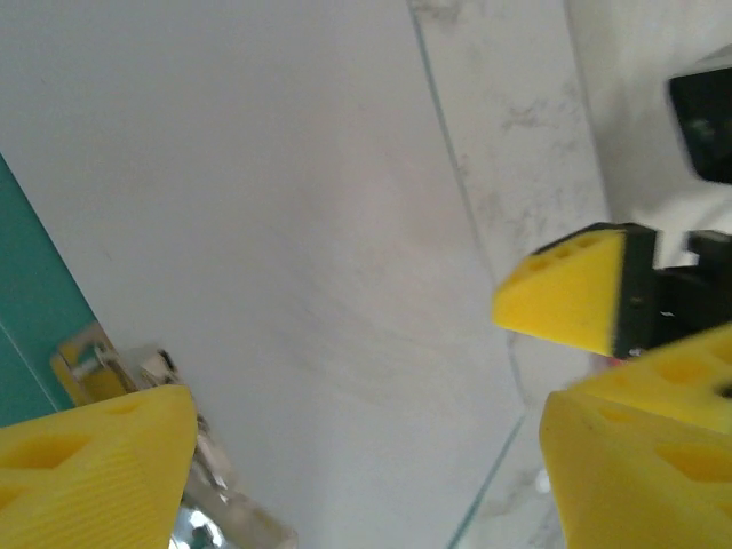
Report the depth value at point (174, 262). 14.7 cm
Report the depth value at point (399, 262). 23.2 cm
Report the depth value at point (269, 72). 17.9 cm
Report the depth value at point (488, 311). 29.7 cm
